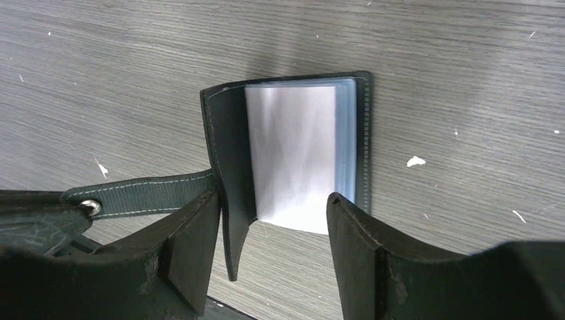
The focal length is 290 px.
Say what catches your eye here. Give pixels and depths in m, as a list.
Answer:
- small black card holder (230, 140): 0.159 m
- grey wood-grain desk (100, 80): 0.247 m
- pale whitish-grey credit card (290, 147): 0.190 m

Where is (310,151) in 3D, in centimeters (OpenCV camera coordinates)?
(2.1, -0.8, 18.7)

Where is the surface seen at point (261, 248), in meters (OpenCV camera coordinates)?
(-0.015, 0.072, 0.244)

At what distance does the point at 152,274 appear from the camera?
0.068 meters

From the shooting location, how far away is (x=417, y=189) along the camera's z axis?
182 millimetres

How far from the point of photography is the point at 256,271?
0.254 metres

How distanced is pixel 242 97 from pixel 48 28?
20.3cm

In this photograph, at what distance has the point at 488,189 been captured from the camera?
0.167m

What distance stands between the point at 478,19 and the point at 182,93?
7.57 inches

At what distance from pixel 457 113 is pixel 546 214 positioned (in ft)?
0.249

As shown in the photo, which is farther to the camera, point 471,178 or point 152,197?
point 471,178

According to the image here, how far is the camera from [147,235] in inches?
3.48

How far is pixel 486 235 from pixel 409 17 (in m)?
0.137

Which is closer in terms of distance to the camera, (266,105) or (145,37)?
(266,105)

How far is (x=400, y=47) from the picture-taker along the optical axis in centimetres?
16.0

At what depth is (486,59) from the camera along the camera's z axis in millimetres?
148

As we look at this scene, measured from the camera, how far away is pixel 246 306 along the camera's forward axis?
0.899ft

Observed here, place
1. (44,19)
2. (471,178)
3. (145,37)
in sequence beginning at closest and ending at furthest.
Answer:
(471,178) < (145,37) < (44,19)
